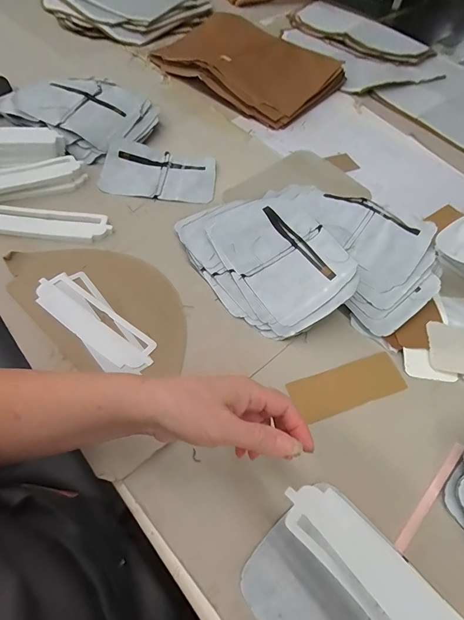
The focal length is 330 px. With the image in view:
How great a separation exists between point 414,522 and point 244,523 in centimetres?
17.1

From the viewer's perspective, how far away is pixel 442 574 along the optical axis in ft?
1.002

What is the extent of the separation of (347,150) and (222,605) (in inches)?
29.24

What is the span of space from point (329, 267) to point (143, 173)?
376 millimetres

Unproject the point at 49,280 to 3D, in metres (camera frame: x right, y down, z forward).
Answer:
(-0.247, -0.039, 0.449)

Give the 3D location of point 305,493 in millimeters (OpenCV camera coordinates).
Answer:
(57, 142, 258)

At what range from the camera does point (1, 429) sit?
253 millimetres

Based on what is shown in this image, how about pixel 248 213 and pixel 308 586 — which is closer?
pixel 308 586

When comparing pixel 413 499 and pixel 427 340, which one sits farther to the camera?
pixel 427 340

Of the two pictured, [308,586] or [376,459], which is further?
[376,459]

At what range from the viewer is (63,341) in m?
0.550

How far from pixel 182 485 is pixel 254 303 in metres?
0.229

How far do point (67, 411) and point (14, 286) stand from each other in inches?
11.40

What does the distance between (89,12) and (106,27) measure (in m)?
0.042

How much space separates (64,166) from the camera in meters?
0.558

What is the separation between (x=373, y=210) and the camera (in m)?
0.481

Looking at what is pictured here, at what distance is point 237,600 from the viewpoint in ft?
0.946

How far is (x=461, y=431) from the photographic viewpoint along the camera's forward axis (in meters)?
0.386

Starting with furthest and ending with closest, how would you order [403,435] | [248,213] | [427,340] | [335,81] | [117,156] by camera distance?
1. [335,81]
2. [117,156]
3. [248,213]
4. [427,340]
5. [403,435]

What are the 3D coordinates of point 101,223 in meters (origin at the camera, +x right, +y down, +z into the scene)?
(-0.198, -0.132, 0.504)

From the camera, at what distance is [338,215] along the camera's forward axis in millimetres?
486

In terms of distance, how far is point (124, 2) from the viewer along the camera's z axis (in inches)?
35.78

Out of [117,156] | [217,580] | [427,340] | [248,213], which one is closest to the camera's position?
[217,580]
